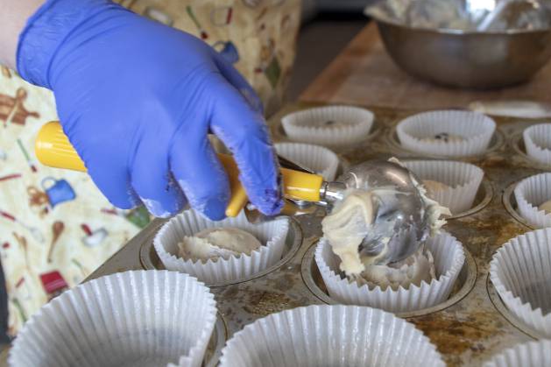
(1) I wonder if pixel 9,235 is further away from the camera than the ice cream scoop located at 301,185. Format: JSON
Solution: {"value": true}
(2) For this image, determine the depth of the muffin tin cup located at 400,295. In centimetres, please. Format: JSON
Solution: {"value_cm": 48.0}
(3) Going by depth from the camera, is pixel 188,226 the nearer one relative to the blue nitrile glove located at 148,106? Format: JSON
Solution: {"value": false}
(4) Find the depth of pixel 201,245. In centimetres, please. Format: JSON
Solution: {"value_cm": 54.5}
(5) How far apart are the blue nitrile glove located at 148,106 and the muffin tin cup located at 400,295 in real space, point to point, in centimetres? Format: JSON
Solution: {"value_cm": 15.6}
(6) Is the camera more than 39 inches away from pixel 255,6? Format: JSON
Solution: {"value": false}
